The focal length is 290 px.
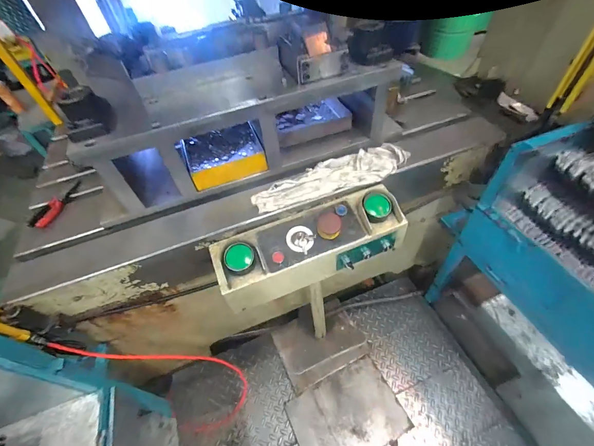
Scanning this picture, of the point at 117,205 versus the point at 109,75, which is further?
the point at 109,75

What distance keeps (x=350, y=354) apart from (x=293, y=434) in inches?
15.32

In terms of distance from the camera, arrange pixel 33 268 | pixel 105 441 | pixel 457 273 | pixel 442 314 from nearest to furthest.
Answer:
pixel 33 268 → pixel 105 441 → pixel 442 314 → pixel 457 273

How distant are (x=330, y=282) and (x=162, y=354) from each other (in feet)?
2.46

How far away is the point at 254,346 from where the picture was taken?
136.6 cm

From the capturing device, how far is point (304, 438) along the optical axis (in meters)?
1.13

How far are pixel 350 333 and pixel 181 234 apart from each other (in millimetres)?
919

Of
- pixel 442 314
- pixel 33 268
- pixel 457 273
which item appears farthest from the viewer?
pixel 457 273

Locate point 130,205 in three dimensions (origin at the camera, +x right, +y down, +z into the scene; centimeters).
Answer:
(-43.5, -4.5, 74.9)

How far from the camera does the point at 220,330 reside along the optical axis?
1128 millimetres

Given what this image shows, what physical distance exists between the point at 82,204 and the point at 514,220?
4.663 ft

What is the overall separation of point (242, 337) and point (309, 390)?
372mm

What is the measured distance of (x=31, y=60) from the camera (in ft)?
3.72

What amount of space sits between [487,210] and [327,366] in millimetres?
886

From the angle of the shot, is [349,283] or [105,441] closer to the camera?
[105,441]

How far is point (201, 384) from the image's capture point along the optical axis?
129.4 cm

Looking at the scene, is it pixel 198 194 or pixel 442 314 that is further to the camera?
pixel 442 314

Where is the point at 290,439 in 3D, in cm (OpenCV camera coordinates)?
(-2.6, 86.4, 114.1)

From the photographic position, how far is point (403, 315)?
1467mm

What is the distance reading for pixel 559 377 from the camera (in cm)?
147.8

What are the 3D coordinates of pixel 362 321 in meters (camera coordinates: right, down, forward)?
(0.328, 0.497, 1.444)

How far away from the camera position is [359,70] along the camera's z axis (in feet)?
2.32

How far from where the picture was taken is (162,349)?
3.485ft
